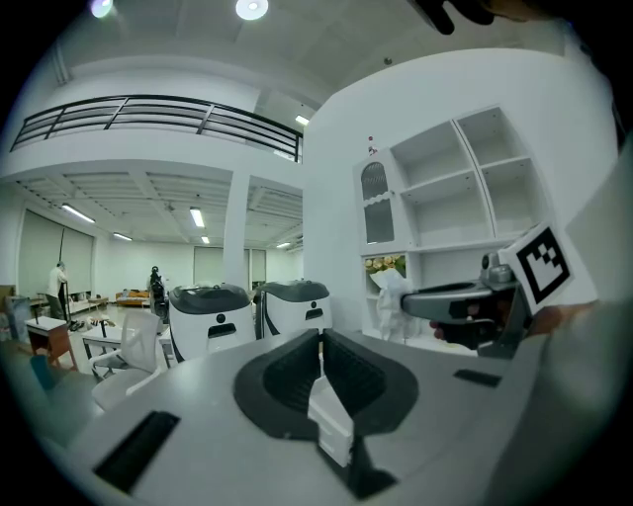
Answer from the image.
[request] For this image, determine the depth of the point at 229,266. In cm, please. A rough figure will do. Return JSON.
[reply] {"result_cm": 146}
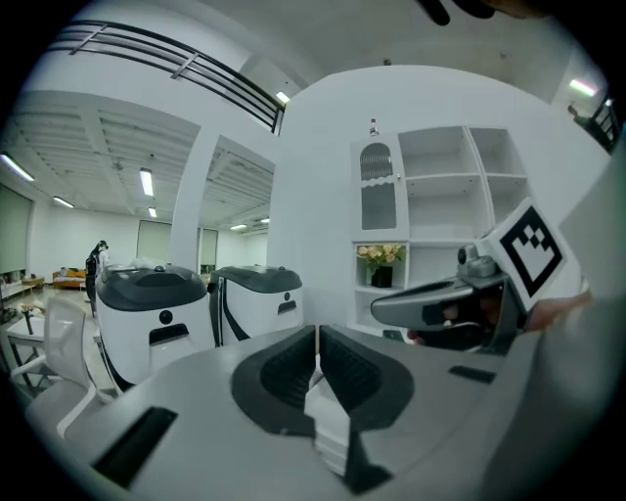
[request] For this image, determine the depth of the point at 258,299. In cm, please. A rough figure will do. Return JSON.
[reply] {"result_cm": 77}
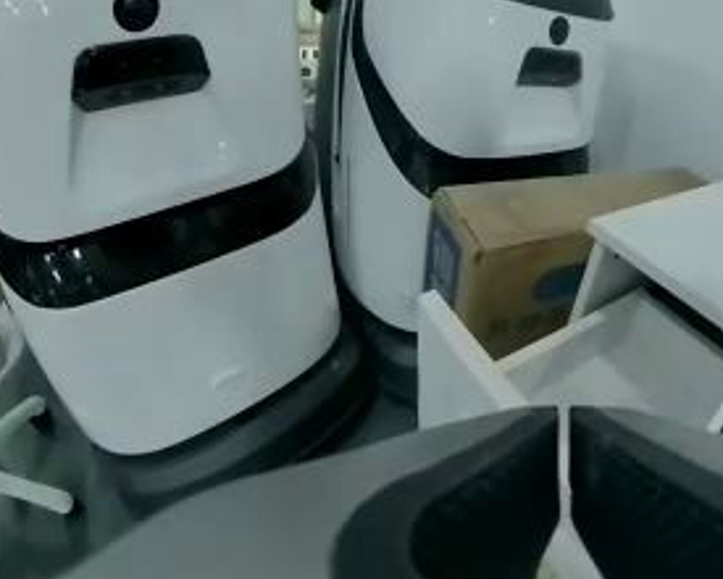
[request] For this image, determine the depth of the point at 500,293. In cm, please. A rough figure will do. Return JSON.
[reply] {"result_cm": 52}
